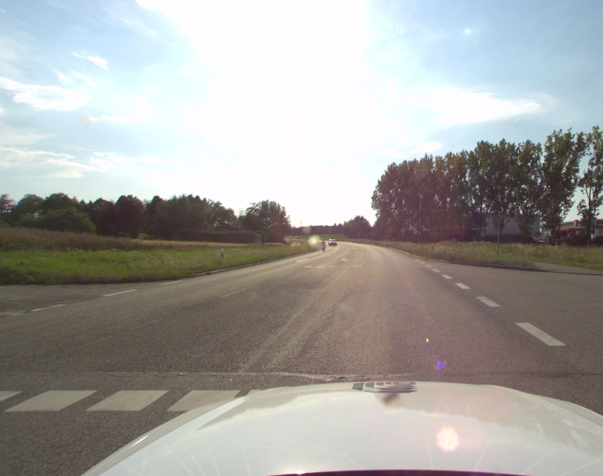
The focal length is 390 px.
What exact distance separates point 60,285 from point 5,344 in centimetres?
881

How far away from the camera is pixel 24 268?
51.8 feet

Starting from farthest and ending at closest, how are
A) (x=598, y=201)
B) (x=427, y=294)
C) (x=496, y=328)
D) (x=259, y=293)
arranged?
1. (x=598, y=201)
2. (x=259, y=293)
3. (x=427, y=294)
4. (x=496, y=328)

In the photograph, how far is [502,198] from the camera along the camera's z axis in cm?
6378

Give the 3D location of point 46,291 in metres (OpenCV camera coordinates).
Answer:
(-7.59, 1.62, 13.88)

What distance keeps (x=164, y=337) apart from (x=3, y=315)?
5286mm

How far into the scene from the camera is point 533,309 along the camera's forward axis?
7.46 metres

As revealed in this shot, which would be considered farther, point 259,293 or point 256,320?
point 259,293

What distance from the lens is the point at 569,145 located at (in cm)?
5065

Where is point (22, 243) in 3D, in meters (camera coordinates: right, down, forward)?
(-15.90, 0.27, 26.81)

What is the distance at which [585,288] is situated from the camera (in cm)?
995

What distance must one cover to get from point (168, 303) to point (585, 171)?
5632 centimetres

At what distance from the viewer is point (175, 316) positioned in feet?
29.3

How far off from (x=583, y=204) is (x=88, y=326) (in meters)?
56.8

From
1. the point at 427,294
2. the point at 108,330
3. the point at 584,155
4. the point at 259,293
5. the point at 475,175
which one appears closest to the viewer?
the point at 108,330

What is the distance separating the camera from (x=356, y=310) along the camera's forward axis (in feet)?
27.4

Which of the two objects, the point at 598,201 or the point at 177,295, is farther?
the point at 598,201

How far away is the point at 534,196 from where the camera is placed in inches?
2084

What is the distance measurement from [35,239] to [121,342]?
24384 millimetres

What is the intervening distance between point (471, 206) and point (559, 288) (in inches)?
2572

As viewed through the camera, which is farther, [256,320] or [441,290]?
[441,290]

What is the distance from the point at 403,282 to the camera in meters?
13.3

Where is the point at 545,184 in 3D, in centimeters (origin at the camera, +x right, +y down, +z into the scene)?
(4218, -921, 6041)
